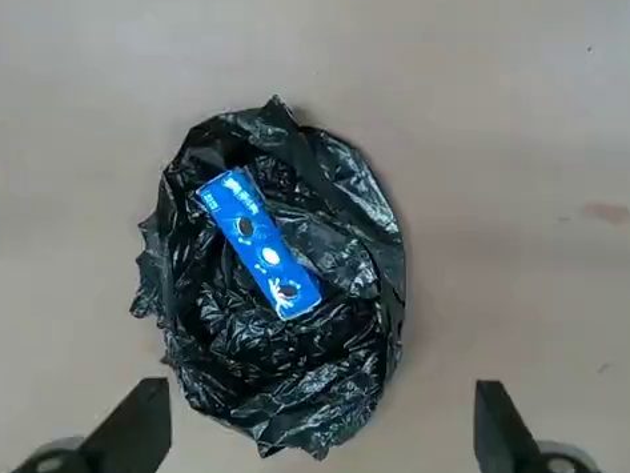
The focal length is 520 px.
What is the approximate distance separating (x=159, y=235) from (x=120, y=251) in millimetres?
83

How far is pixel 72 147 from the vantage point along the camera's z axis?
62.3cm

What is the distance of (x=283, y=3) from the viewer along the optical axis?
556mm

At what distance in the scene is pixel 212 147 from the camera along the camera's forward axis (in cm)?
52.1

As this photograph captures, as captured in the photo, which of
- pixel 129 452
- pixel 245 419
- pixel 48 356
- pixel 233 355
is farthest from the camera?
pixel 48 356

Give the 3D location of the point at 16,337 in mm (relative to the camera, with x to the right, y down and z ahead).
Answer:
(-387, 131, 702)

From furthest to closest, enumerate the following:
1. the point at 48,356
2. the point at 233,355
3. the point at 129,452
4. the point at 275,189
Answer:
1. the point at 48,356
2. the point at 233,355
3. the point at 275,189
4. the point at 129,452

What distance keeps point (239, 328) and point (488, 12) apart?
0.47 m

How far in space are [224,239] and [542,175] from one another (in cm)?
38.0

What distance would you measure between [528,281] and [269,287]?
31.4cm

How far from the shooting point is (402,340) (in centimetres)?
65.6

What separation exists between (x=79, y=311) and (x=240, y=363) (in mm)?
218

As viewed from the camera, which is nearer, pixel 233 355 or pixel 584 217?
pixel 584 217

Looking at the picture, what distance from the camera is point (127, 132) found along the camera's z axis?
0.61 metres

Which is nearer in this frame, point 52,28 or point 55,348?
point 52,28

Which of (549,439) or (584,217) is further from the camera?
(549,439)

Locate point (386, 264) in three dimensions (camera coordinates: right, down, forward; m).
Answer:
(0.080, 0.031, 0.570)

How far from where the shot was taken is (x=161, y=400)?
5.55 inches

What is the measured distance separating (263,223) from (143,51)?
9.35 inches

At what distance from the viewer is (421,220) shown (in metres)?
0.61

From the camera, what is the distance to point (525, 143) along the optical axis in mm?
575

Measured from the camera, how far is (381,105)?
0.58 meters

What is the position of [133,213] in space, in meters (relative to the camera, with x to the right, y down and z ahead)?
(-0.218, -0.028, 0.639)
